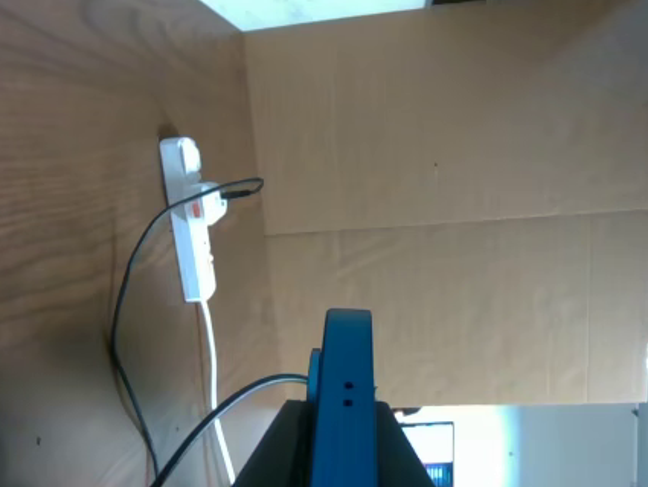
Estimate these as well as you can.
For this image, determine the depth of point (x=166, y=365). In centimetres, please. Reply in plain English. The distance between the lens and point (x=166, y=365) is 58.3 cm.
Camera distance of point (x=464, y=228) in centimetres? Reply in plain English. In camera coordinates, point (x=464, y=228) has a depth of 97.7 cm.
Quick one: depth of point (x=19, y=417) in centimetres? Reply in plain English. Seen from the camera, point (x=19, y=417) lies at a depth of 35.7 cm.
How far away from the viewer does point (x=6, y=374) sit in centimetres? Reply in plain English. Point (x=6, y=374) appears at a camera distance of 35.0 cm.
what is distance of point (x=145, y=6) to the camera
In centimetres, please. Reply in plain English. Point (x=145, y=6) is at a depth of 59.8 cm.
Please report how much more distance separates the camera from point (x=506, y=206) than from point (x=115, y=144). In centimetres, please. Reply in plain English. Along the optical axis, point (x=506, y=206) is offset behind point (x=115, y=144) by 44.1 cm.
